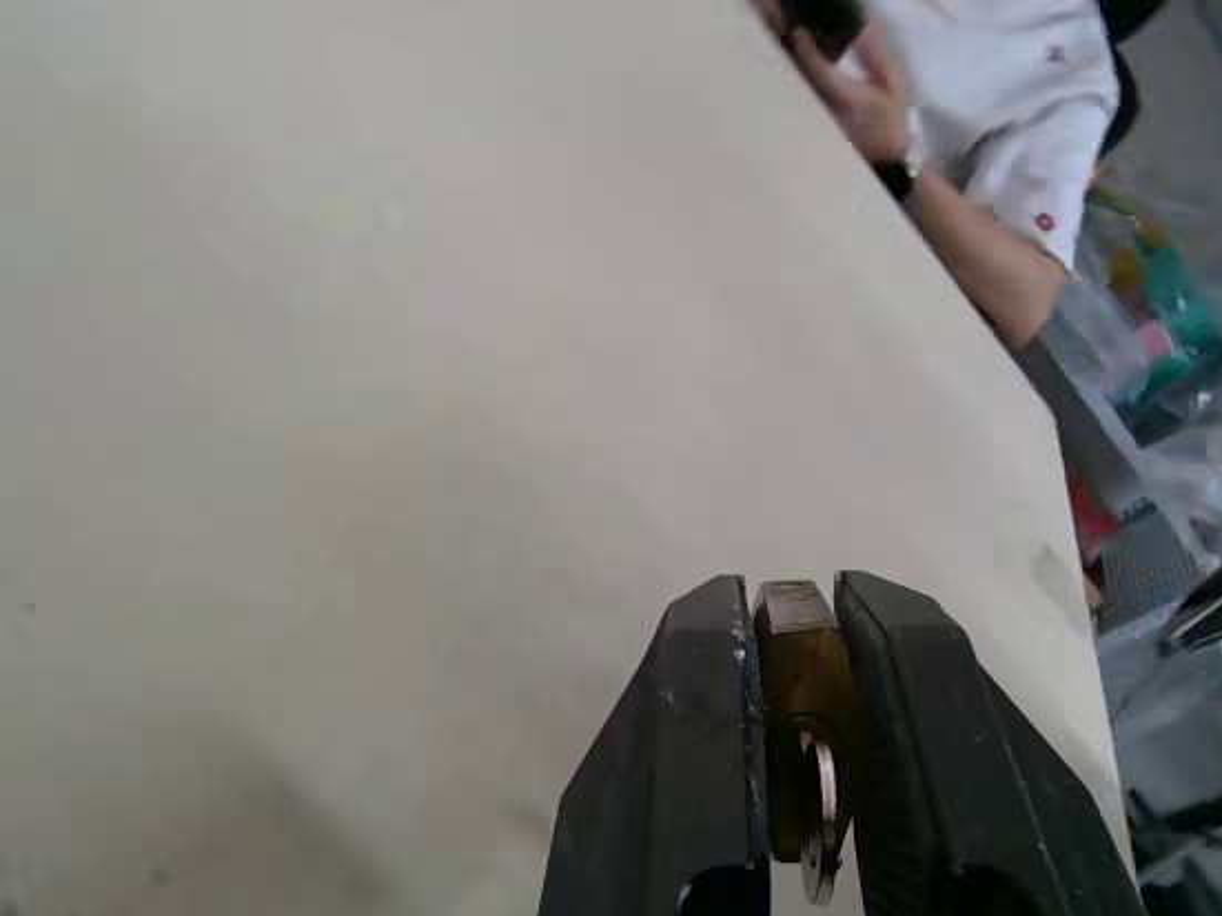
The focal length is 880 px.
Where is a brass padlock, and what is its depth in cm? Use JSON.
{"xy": [795, 648], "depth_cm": 8.3}
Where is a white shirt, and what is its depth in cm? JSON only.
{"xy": [999, 112], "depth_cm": 83.9}
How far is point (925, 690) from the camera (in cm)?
7.2
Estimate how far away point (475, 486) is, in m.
0.157
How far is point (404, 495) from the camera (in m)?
0.144
